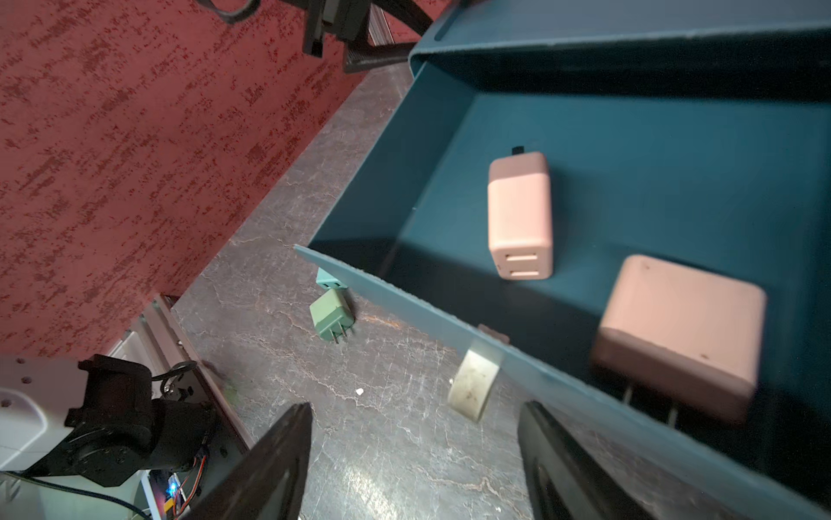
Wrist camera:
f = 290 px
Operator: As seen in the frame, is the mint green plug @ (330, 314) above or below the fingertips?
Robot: above
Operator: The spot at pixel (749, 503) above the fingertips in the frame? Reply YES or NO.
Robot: NO
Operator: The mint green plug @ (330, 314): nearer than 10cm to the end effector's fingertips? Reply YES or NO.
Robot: NO
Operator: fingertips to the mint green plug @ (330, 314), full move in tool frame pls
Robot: left 9.8cm, down 12.5cm and forward 21.7cm
